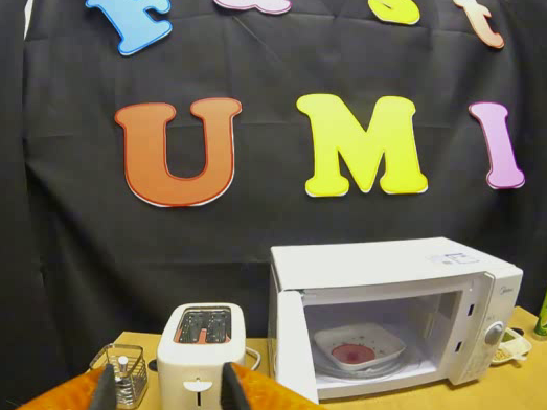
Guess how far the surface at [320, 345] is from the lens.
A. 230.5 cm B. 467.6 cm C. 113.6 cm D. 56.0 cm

D.

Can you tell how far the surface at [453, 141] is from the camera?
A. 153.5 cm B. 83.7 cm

B.

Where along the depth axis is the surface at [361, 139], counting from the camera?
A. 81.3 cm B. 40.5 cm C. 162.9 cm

A.

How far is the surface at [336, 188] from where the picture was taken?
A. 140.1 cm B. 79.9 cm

B.

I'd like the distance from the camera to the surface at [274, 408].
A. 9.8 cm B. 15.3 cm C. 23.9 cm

A.

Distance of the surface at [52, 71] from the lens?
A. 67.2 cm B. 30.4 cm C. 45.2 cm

A.

